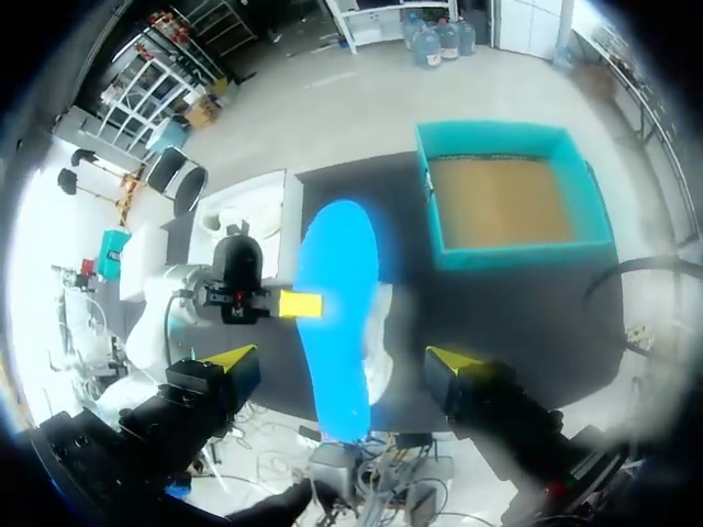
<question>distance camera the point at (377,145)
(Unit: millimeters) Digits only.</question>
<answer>1477</answer>
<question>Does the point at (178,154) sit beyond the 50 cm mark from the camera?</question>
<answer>Yes.</answer>
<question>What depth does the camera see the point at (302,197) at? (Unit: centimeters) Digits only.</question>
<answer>63.2</answer>
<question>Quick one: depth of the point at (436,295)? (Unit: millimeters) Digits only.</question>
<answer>476</answer>
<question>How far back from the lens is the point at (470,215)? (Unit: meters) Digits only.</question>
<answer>0.470</answer>
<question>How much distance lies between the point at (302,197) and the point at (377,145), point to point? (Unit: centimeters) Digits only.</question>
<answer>112.3</answer>
